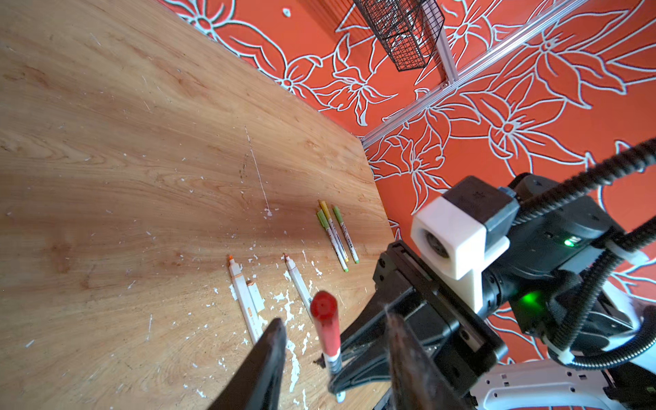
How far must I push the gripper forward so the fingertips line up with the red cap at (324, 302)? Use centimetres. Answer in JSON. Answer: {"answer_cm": 1}
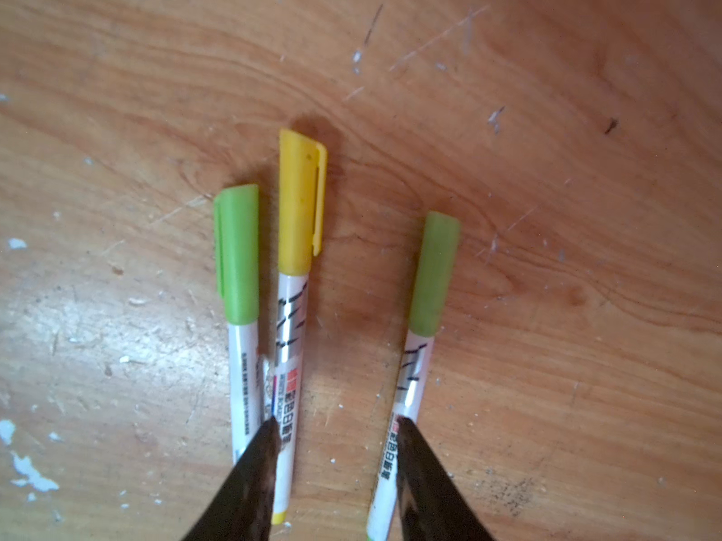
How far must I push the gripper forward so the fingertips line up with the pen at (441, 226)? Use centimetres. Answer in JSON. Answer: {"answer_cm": 3}
